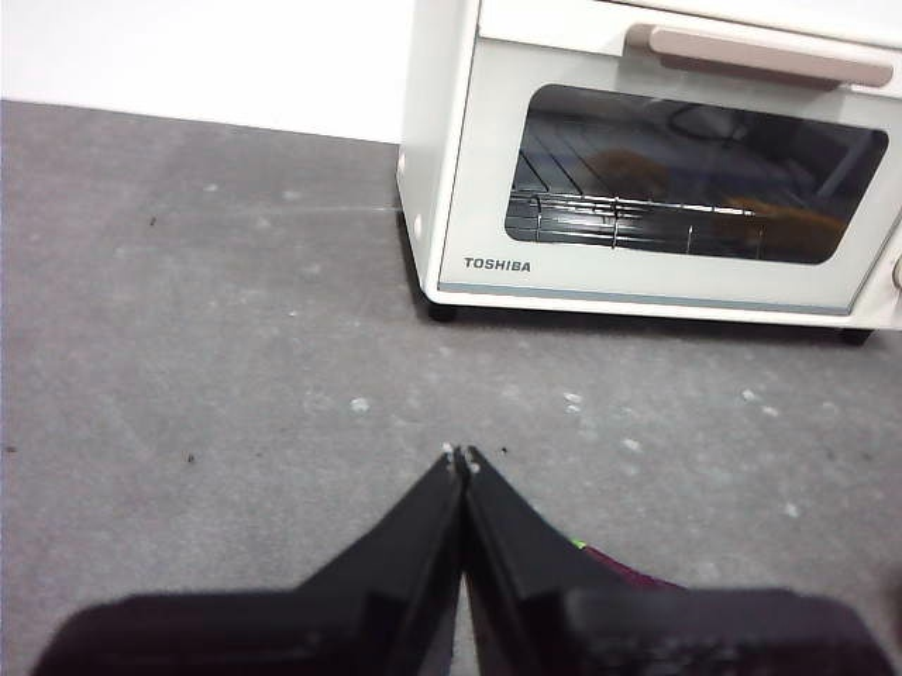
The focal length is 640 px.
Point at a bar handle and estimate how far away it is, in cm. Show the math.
Position in the image: (681, 48)
Opposite edges: (756, 77), (761, 42)
Size in pixels = sqrt((761 - 756)^2 + (77 - 42)^2) = 35 px
True size: about 1.8 cm
Depth = focal length * true size / size in pixels = 640 * 1.8 / 35 = 32.9 cm
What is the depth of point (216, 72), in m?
0.66
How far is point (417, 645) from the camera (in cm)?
8.0
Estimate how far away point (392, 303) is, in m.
0.43
